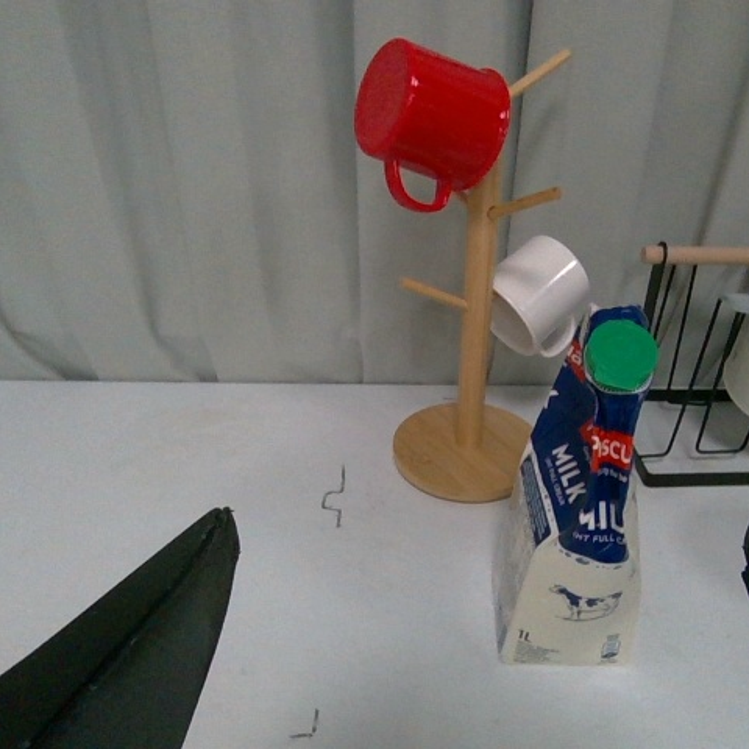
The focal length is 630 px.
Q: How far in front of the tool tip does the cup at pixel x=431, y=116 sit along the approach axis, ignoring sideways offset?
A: The forward distance from the fingertips along the gripper's pointing direction to the cup at pixel x=431, y=116 is 11.6 in.
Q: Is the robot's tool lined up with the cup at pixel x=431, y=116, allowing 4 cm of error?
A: Yep
